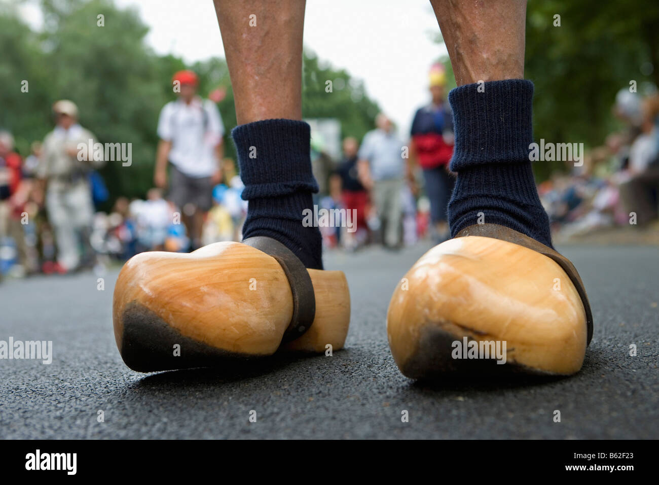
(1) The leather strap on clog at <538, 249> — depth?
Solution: approx. 113 cm
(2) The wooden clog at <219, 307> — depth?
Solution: approx. 113 cm
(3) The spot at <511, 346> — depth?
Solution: approx. 107 cm
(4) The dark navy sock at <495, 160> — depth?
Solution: approx. 115 cm
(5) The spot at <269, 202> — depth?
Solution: approx. 123 cm
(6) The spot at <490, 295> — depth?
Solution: approx. 107 cm
